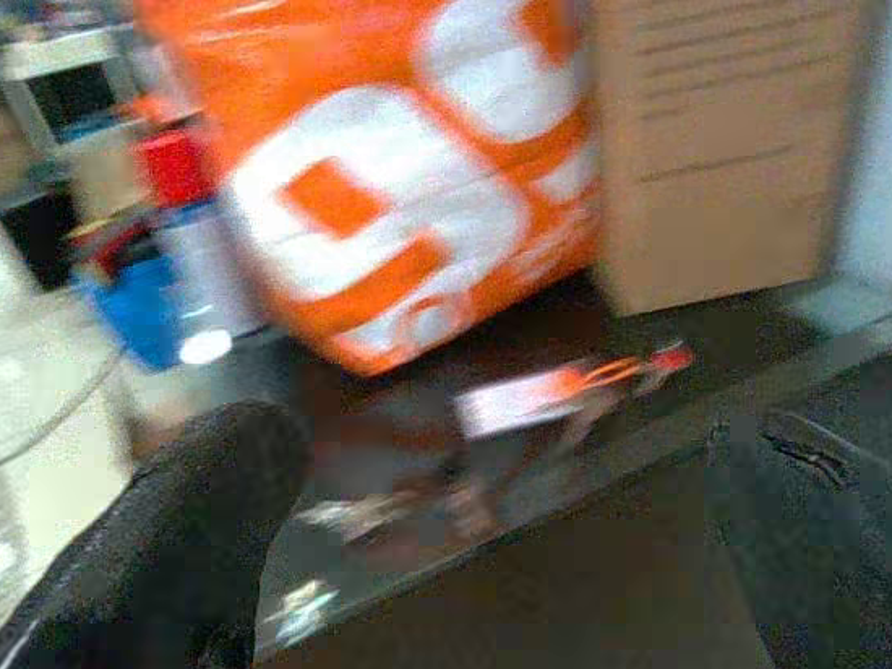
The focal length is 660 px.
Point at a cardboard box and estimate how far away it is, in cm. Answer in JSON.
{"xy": [720, 140], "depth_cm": 45.5}
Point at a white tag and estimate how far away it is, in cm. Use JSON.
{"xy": [503, 401], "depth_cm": 47.2}
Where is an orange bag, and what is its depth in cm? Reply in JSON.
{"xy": [412, 163], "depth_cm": 44.9}
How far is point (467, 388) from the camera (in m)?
0.495
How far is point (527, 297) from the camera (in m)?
0.581
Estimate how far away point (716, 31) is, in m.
0.412
